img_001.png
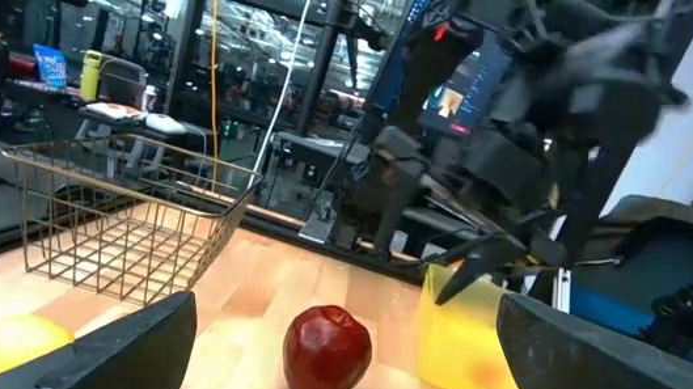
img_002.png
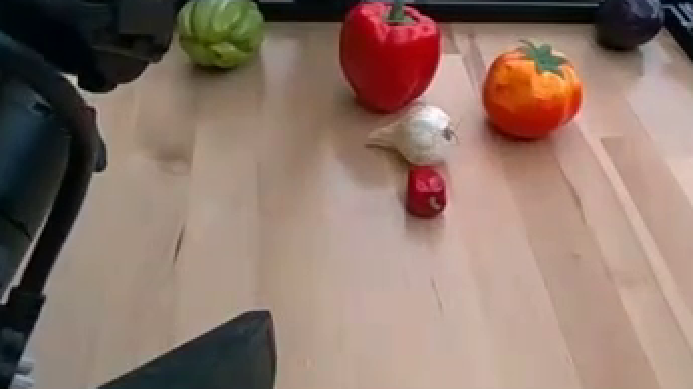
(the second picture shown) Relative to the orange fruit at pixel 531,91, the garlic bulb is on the left in the image.
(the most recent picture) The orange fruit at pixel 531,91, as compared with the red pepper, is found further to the right in the image.
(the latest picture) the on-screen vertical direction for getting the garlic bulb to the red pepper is up
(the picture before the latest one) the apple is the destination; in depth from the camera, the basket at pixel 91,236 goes closer
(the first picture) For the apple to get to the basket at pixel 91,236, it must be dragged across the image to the left.
